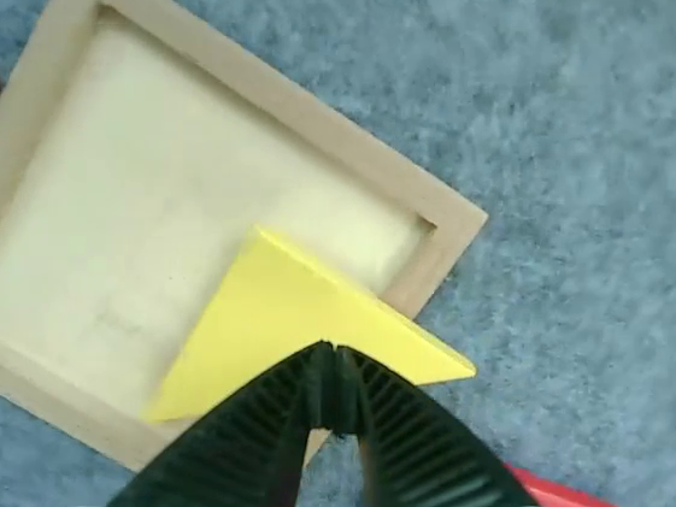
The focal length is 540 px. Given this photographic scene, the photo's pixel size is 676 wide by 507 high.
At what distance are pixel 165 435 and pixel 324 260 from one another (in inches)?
2.90

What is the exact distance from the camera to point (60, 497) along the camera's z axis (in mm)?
180

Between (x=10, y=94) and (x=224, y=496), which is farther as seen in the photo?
(x=10, y=94)

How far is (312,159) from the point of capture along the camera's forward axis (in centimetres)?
14.6

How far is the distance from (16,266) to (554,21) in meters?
0.162

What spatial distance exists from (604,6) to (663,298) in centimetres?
8.0

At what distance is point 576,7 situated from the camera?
0.135m

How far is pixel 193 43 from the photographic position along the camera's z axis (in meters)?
0.143

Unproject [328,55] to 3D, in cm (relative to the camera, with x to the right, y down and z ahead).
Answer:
(-0.2, -5.2, 14.3)

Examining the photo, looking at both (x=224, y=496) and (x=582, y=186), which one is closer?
(x=224, y=496)

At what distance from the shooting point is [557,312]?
151 mm

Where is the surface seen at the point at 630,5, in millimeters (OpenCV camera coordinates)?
(74, -63, 134)

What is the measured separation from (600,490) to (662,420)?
29mm

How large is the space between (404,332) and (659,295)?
74 mm

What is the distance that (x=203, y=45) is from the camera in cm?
14.3

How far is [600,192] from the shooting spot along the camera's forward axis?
143 mm

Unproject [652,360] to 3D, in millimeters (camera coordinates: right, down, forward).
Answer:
(90, 31, 151)

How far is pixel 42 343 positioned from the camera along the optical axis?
166mm

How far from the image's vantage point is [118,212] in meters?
0.155

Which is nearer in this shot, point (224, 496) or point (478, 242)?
point (224, 496)

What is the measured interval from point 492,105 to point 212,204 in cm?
8.0
